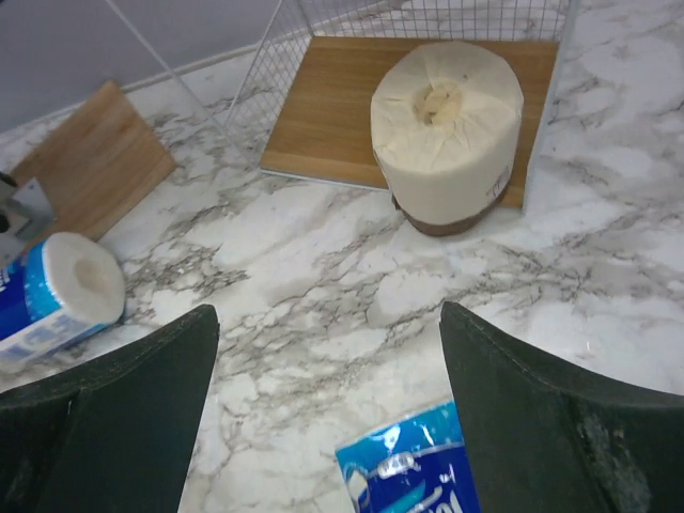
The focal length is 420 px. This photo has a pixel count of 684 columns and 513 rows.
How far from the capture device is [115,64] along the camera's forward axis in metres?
0.603

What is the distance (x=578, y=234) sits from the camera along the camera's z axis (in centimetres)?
36.8

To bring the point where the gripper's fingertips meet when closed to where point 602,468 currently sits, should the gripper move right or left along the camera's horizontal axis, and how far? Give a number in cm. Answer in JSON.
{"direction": "right", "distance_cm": 4.2}

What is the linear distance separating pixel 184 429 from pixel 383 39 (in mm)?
496

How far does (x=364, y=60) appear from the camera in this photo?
1.611 ft

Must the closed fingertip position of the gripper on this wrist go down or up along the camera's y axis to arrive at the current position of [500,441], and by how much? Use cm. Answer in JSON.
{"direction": "down", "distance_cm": 2.1}

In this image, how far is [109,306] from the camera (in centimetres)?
45.8

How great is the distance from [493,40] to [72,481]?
0.520 meters

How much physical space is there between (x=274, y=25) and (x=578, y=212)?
1.479ft

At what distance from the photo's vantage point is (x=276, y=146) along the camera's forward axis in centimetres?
48.6

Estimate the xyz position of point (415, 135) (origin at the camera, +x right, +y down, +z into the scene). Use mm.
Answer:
(51, -89, 301)

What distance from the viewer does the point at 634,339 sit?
12.98 inches

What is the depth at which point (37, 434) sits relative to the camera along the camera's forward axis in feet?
0.206

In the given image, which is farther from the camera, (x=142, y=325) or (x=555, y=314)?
(x=142, y=325)

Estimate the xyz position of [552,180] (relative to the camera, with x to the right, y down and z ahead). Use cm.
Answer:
(19.4, -7.4, 39.1)

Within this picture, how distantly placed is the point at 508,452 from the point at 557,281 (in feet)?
1.020

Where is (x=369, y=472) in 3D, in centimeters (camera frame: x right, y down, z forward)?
(1.5, 13.5, 26.3)

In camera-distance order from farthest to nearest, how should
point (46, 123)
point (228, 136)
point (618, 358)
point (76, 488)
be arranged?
point (46, 123)
point (228, 136)
point (618, 358)
point (76, 488)

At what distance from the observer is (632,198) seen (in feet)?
1.197

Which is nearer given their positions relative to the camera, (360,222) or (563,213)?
(563,213)

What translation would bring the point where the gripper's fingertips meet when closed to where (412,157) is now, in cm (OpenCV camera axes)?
(5.4, -9.1, 14.9)

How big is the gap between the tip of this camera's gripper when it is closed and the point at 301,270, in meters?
0.292

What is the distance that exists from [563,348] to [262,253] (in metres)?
0.305

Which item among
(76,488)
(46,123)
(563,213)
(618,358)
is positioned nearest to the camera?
(76,488)

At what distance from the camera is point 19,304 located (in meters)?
0.406

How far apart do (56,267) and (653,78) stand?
2.000ft

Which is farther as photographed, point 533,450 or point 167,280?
point 167,280
